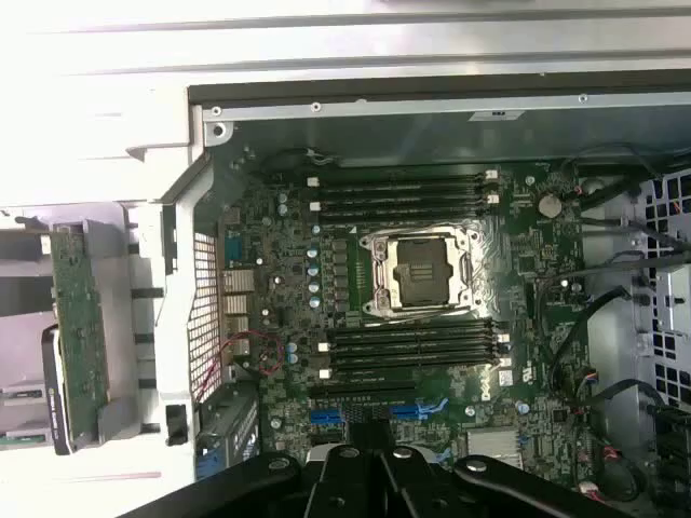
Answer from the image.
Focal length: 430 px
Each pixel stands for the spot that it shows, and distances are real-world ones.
**Question:** How far off is point (x=255, y=107) from point (x=392, y=413)? A rough figure will do.
**Answer:** That's roughly 264 mm.

**Question:** How far is point (x=188, y=334) to point (x=177, y=157)? A rough figure will do.
**Answer:** Best guess: 89 mm.

**Question:** depth check: point (x=385, y=110) beyond point (x=563, y=132)?
**Answer:** No.

**Question:** I'd like the distance from the camera to point (x=458, y=446). A rough figure will do.
**Answer:** About 360 mm from the camera.

